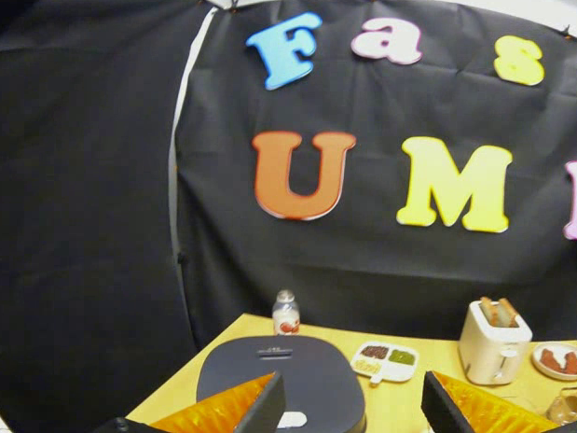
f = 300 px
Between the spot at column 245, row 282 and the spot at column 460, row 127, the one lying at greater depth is the spot at column 245, row 282.
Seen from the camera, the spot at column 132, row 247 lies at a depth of eight hundred twenty-seven millimetres.
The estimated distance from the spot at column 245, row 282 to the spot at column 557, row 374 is nine hundred forty-eight millimetres.
